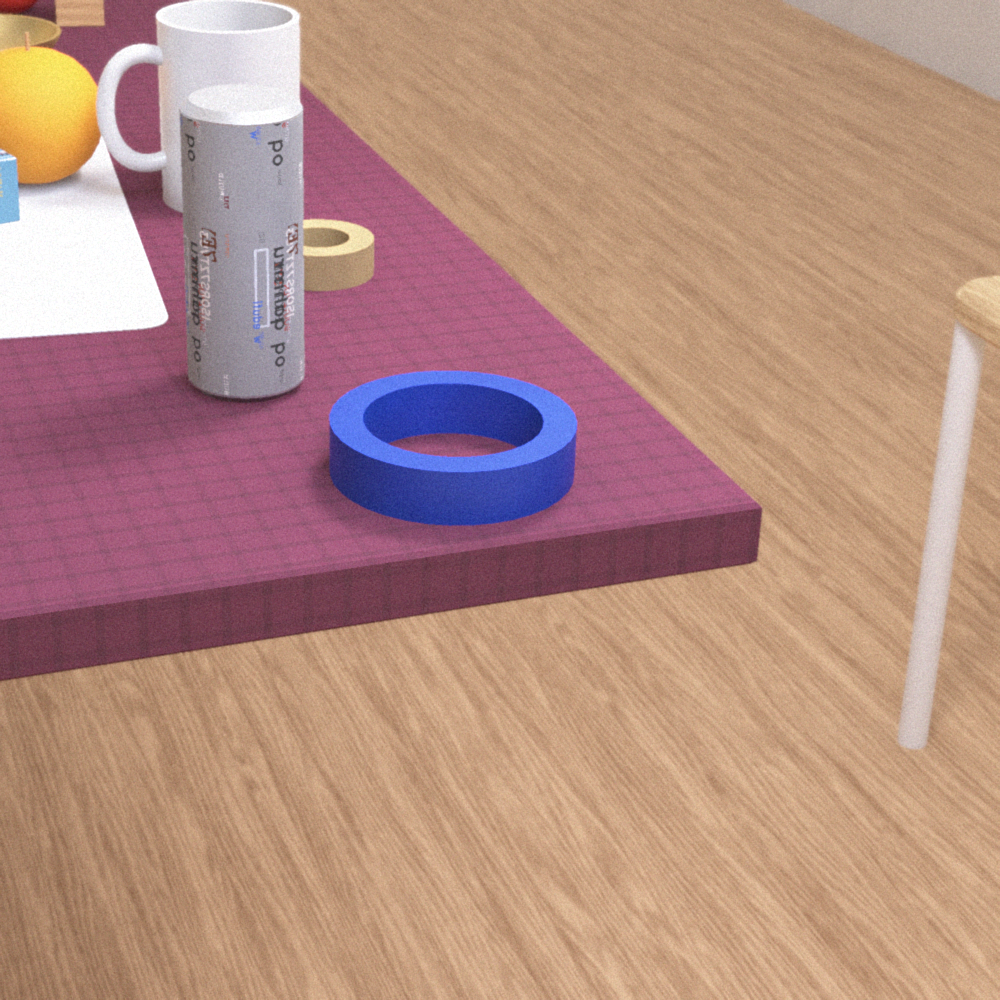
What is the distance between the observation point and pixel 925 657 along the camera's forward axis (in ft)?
6.442

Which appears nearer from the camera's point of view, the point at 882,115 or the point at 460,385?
the point at 460,385

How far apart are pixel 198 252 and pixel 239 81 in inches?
9.96

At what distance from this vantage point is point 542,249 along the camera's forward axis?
3.248m

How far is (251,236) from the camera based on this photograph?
91.4 centimetres

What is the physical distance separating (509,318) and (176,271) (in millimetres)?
181

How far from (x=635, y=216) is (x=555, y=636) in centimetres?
137.7

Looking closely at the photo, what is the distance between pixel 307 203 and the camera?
1.209 m

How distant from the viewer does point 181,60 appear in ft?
3.761

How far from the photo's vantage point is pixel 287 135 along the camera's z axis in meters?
0.904

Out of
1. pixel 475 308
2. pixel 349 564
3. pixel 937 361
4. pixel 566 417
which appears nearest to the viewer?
pixel 349 564

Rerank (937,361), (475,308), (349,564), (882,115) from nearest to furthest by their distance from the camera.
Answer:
1. (349,564)
2. (475,308)
3. (937,361)
4. (882,115)

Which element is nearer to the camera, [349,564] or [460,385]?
[349,564]

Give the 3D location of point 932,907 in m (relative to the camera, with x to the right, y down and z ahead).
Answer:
(0.366, 0.345, 1.786)

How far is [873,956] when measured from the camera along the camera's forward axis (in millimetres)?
1724

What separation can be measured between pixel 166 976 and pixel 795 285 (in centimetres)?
177.5

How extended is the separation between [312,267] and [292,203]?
0.157 metres

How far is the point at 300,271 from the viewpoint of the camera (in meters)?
0.941

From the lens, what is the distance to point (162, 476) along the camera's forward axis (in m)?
0.881

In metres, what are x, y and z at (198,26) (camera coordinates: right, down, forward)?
(-0.172, -0.269, 1.201)

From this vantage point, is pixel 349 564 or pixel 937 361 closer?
pixel 349 564

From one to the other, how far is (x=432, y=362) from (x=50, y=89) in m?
0.324

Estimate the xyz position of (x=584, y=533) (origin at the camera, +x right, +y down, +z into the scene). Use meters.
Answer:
(0.034, 0.014, 0.852)
